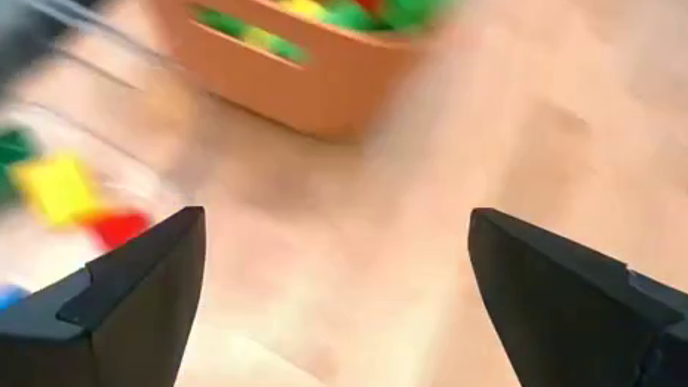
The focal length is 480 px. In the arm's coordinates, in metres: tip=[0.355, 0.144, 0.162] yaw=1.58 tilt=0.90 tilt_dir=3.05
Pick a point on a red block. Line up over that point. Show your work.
Red block: pixel (119, 227)
Going straight down, the gripper lands at: (276, 352)
Error right in the picture: about -0.086 m
Error up in the picture: about 0.056 m
Picture right, in the arm's axes = (cos(yaw), sin(yaw)) = (cos(1.58), sin(1.58)) = (-0.009, 1.000)
Picture up, in the arm's axes = (-sin(yaw), cos(yaw)) = (-1.000, -0.009)
Move = error right * picture right + error up * picture up = -0.086 * (-0.009, 1.000) + 0.056 * (-1.000, -0.009) = (-0.055, -0.087) m
Target = tip + move = (0.355, 0.144) + (-0.055, -0.087) = (0.300, 0.057) m
Distance to move = sqrt((-0.055)^2 + (-0.087)^2) = 0.103 m
Already lined up (within 0.02 m)? 0.103 >= 0.02, so no
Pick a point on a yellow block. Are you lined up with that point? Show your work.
Yellow block: pixel (52, 180)
Going straight down, the gripper lands at: (276, 352)
Error right in the picture: about -0.122 m
Error up in the picture: about 0.076 m
Picture right, in the arm's axes = (cos(yaw), sin(yaw)) = (cos(1.58), sin(1.58)) = (-0.009, 1.000)
Picture up, in the arm's axes = (-sin(yaw), cos(yaw)) = (-1.000, -0.009)
Move = error right * picture right + error up * picture up = -0.122 * (-0.009, 1.000) + 0.076 * (-1.000, -0.009) = (-0.075, -0.123) m
Target = tip + move = (0.355, 0.144) + (-0.075, -0.123) = (0.280, 0.021) m
Distance to move = sqrt((-0.075)^2 + (-0.123)^2) = 0.144 m
Lined up (within 0.02 m)? 0.144 >= 0.02, so no
